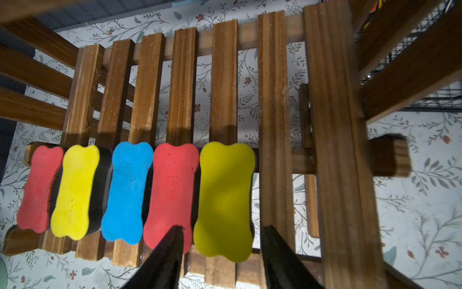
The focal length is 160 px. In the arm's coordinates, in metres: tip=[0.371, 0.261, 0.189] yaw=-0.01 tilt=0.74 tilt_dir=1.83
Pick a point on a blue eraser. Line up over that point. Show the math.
Blue eraser: pixel (132, 157)
Spot straight below the gripper: (228, 228)
Gap right in the picture ≈ -0.080 m
Gap up in the picture ≈ 0.046 m
Picture right, in the arm's axes = (cos(yaw), sin(yaw)) = (cos(-0.01), sin(-0.01)) = (1.000, -0.010)
Picture up, in the arm's axes = (-sin(yaw), cos(yaw)) = (0.010, 1.000)
Move = gap right × picture right + gap up × picture up = -0.080 × (1.000, -0.010) + 0.046 × (0.010, 1.000) = (-0.080, 0.047) m
New position = tip + move = (0.371, 0.261) + (-0.080, 0.047) = (0.291, 0.308) m
Distance to move = √((-0.080)² + 0.047²) = 0.093 m
Lined up already (within 0.02 m)? 0.093 ≥ 0.02, so no
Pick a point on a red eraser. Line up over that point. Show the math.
Red eraser: pixel (175, 163)
Spot straight below the gripper: (228, 228)
Gap right in the picture ≈ -0.040 m
Gap up in the picture ≈ 0.041 m
Picture right, in the arm's axes = (cos(yaw), sin(yaw)) = (cos(-0.01), sin(-0.01)) = (1.000, -0.010)
Picture up, in the arm's axes = (-sin(yaw), cos(yaw)) = (0.010, 1.000)
Move = gap right × picture right + gap up × picture up = -0.040 × (1.000, -0.010) + 0.041 × (0.010, 1.000) = (-0.040, 0.041) m
New position = tip + move = (0.371, 0.261) + (-0.040, 0.041) = (0.331, 0.302) m
Distance to move = √((-0.040)² + 0.041²) = 0.057 m
Lined up already (within 0.02 m)? 0.057 ≥ 0.02, so no
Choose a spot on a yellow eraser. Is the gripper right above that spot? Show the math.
Yellow eraser: pixel (69, 218)
Spot straight below the gripper: (228, 228)
Gap right in the picture ≈ -0.134 m
Gap up in the picture ≈ 0.000 m
Picture right, in the arm's axes = (cos(yaw), sin(yaw)) = (cos(-0.01), sin(-0.01)) = (1.000, -0.010)
Picture up, in the arm's axes = (-sin(yaw), cos(yaw)) = (0.010, 1.000)
Move = gap right × picture right + gap up × picture up = -0.134 × (1.000, -0.010) + 0.000 × (0.010, 1.000) = (-0.134, 0.001) m
New position = tip + move = (0.371, 0.261) + (-0.134, 0.001) = (0.237, 0.262) m
Distance to move = √((-0.134)² + 0.001²) = 0.134 m
Lined up (within 0.02 m)? 0.134 ≥ 0.02, so no
